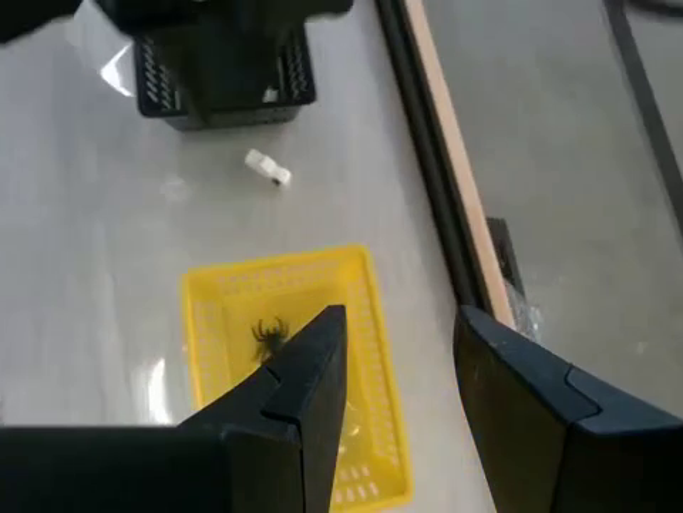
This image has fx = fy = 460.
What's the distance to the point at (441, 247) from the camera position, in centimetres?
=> 35.4cm
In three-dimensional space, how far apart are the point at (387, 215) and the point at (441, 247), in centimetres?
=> 4.8cm
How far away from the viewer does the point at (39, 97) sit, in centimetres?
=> 34.1cm
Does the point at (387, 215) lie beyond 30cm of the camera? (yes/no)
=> yes
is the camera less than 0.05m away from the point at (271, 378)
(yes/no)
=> no
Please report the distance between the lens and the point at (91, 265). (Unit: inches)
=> 12.7in
